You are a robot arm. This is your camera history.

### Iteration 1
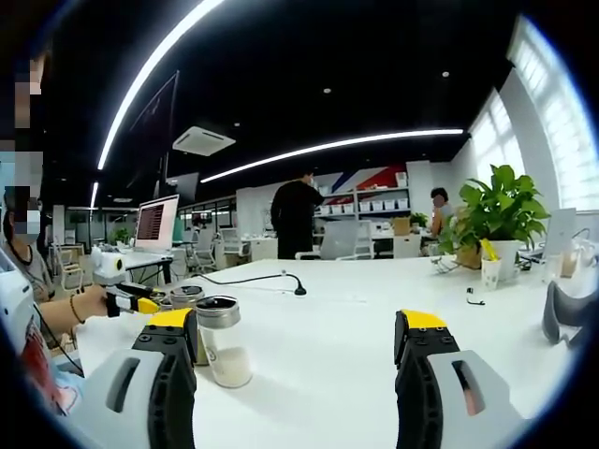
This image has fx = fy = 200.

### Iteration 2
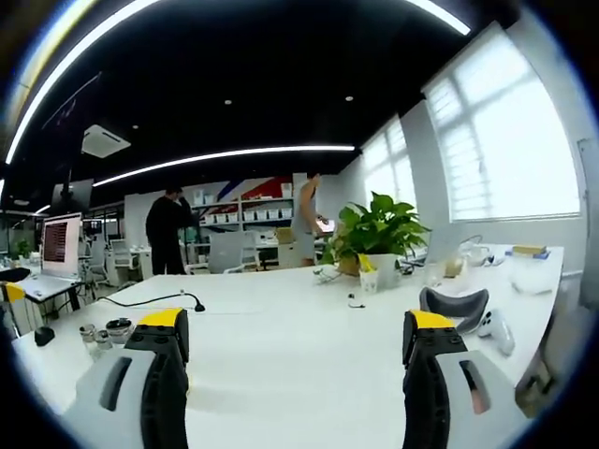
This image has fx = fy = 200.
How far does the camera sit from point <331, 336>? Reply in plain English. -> The camera is 1.3 ft from point <331, 336>.
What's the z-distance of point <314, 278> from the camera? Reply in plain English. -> Maybe 3.0 ft.
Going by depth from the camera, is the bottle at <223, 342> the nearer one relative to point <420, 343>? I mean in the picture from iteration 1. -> no
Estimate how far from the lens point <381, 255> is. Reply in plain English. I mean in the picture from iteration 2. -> Its depth is about 2.2 ft.
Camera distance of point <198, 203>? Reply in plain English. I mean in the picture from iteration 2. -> Roughly 16.6 ft from the viewpoint.
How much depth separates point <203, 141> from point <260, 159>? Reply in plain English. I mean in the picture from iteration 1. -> 4.4 ft farther.
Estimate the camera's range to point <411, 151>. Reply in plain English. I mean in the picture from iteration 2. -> It's roughly 8.0 ft from the lens.
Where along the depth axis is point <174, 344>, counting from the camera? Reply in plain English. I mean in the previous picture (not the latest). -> 0.2 ft or so.
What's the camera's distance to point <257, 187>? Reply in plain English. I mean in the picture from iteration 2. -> Estimated at 17.4 ft.
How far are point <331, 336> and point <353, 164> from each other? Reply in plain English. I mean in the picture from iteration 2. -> Estimated: 15.8 ft.
